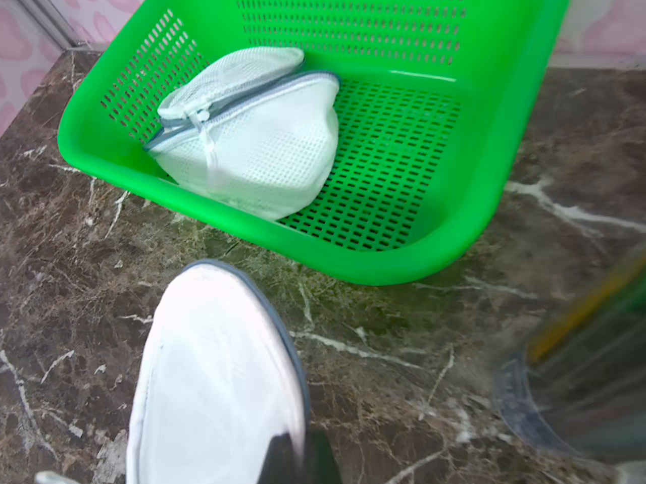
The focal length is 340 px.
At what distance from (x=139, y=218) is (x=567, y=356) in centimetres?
38.4

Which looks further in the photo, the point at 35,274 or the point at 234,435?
the point at 35,274

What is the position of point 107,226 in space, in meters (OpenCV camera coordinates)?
(-0.250, -0.016, 0.371)

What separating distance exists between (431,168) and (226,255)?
0.20 m

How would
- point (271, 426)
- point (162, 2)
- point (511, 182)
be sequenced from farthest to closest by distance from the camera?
point (162, 2) > point (511, 182) > point (271, 426)

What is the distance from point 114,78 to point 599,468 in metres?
0.48

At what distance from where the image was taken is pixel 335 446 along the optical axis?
0.767 feet

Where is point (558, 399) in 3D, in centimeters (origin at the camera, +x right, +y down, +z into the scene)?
(9.1, 5.8, 13.9)

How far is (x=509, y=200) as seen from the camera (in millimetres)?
286

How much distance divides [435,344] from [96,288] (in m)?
0.33

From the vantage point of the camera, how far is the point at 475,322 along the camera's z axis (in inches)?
9.93

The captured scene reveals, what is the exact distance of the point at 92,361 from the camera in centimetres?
30.1

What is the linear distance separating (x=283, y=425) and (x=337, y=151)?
0.901 ft

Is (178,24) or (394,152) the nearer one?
(394,152)

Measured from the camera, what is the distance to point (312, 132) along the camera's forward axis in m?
0.29

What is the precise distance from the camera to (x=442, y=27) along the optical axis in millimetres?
315

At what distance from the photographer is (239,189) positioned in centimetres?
30.1

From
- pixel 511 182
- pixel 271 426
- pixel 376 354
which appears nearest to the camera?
pixel 271 426

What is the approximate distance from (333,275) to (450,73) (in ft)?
0.81

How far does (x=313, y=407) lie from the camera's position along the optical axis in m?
0.25

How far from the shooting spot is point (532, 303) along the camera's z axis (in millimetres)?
251

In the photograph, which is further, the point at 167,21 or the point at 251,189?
the point at 167,21

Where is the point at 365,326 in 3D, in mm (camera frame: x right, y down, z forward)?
(32, 62, 266)
